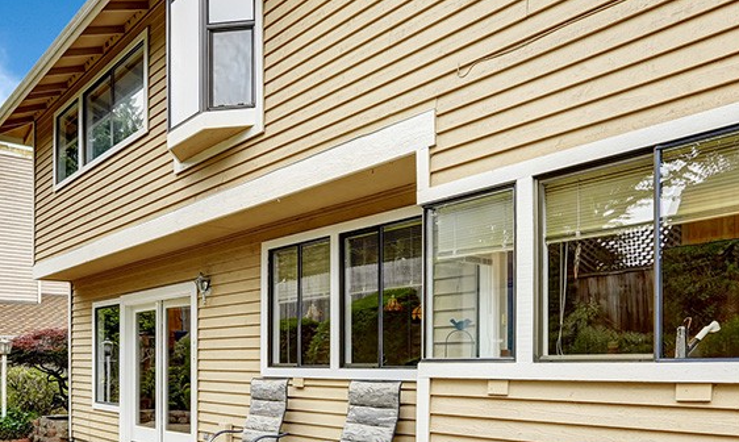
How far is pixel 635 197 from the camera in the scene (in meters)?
3.64

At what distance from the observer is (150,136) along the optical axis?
808cm

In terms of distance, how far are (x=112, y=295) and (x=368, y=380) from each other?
6.27 m

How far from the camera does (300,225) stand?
22.9ft

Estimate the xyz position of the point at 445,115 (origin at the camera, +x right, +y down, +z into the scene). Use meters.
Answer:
(0.47, -0.65, 4.62)

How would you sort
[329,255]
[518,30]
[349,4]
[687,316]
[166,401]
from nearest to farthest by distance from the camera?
[687,316] < [518,30] < [349,4] < [329,255] < [166,401]

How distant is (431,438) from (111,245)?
550 cm

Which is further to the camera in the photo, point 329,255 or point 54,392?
point 54,392

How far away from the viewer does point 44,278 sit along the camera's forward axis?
11161mm

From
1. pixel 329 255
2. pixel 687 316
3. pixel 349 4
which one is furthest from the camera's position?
pixel 329 255

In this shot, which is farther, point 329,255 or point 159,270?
point 159,270

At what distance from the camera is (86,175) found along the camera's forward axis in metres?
9.70

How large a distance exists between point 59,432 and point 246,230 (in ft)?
19.1

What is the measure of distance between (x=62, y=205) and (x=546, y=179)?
825cm

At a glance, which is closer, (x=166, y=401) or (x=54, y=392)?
(x=166, y=401)

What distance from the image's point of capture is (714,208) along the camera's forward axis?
3.32m

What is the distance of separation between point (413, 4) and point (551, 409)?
2.71 meters

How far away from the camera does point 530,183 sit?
4050mm

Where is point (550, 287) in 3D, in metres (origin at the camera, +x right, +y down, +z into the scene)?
(0.97, 0.36, 3.99)

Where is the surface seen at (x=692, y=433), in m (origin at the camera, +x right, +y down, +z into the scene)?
(1.41, 0.93, 3.24)

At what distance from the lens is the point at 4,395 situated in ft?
37.2

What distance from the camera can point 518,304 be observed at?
4071 millimetres

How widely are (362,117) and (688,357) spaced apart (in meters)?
2.80
